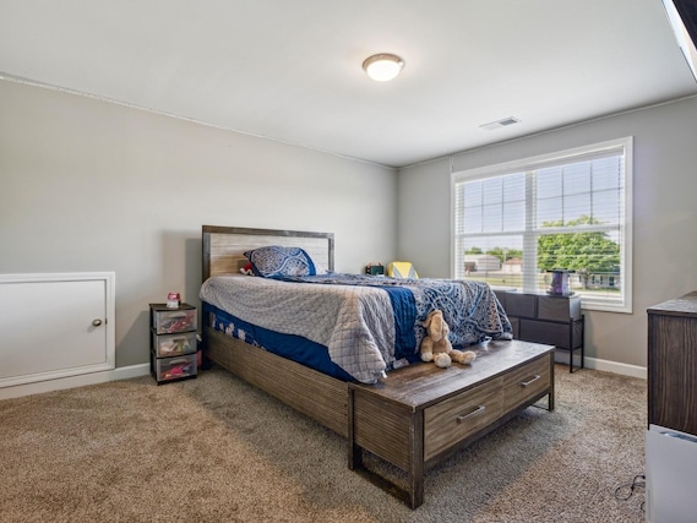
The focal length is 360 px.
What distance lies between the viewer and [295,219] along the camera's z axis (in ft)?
13.6

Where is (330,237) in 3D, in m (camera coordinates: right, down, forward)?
(-0.23, -0.30, 4.31)

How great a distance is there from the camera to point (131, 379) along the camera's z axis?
2.95 metres

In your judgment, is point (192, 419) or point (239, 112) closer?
point (192, 419)

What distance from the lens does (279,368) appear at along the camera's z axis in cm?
225

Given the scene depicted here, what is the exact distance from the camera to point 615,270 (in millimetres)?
3405

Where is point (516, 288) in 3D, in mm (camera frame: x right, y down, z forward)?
(1864, 300, 4065)

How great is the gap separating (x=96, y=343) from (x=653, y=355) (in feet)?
11.9

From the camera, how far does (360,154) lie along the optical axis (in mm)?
4610

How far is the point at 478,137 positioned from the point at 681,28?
10.7 feet

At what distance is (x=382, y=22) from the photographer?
202cm

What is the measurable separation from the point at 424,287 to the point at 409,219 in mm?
2973

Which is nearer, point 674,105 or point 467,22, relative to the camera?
point 467,22

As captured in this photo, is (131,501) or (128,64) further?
(128,64)

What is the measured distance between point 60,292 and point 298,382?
6.78 ft

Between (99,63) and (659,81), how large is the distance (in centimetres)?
401

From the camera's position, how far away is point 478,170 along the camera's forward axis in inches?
170

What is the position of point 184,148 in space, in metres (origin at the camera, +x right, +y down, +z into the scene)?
(-1.54, -1.05, 3.29)

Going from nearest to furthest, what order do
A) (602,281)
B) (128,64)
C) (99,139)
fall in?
(128,64) → (99,139) → (602,281)

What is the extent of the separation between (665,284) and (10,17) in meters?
4.93

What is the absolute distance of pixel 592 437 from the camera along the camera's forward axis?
2.08m

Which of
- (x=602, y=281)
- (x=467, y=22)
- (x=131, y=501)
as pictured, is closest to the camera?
(x=131, y=501)

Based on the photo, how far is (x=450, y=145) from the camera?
13.8ft
